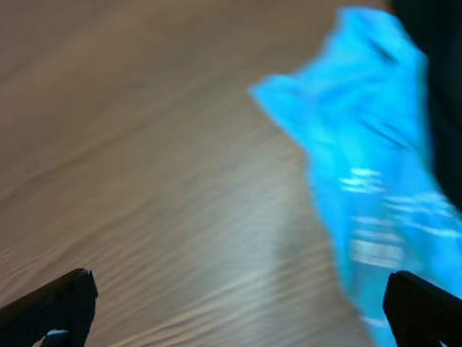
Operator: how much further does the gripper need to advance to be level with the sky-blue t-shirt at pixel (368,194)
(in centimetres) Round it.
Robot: 19
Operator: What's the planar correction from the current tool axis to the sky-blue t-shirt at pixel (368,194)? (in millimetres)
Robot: right 121, then down 71
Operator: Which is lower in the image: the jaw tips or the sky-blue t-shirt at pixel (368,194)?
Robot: the jaw tips
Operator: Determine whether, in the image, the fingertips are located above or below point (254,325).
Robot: above
